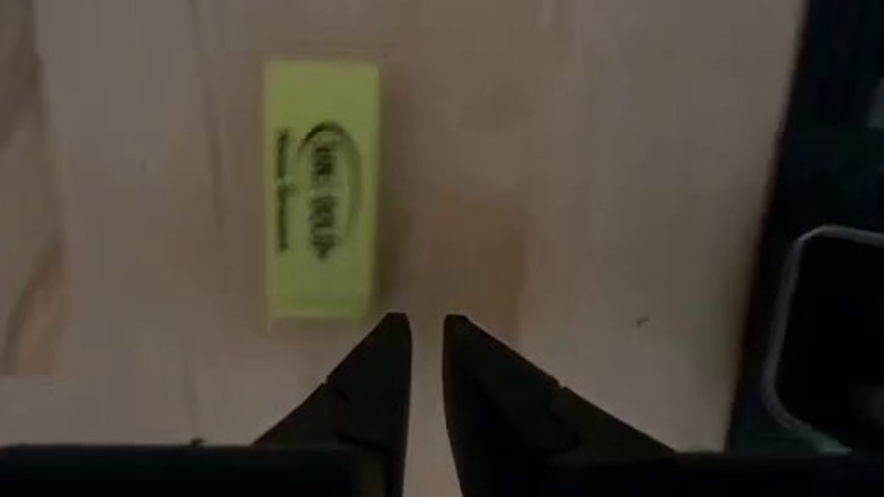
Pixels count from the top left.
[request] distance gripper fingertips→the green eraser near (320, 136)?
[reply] Roughly 4.7 cm.
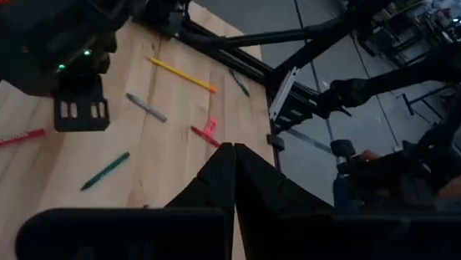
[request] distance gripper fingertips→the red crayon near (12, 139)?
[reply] Roughly 36.1 cm.
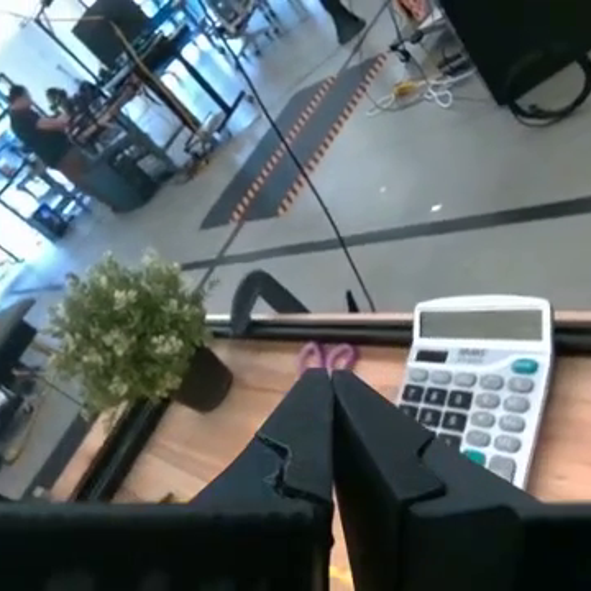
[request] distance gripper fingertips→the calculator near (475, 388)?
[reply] Roughly 31.8 cm.
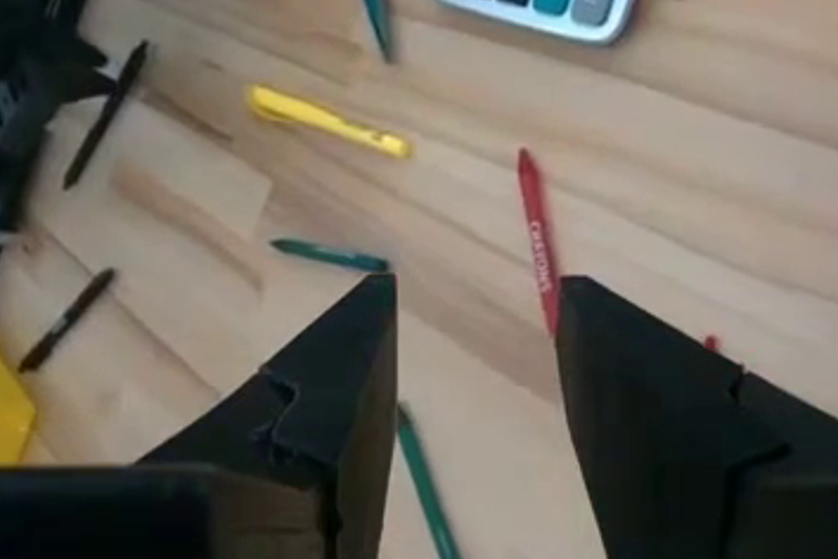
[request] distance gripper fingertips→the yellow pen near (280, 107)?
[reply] Roughly 37.4 cm.
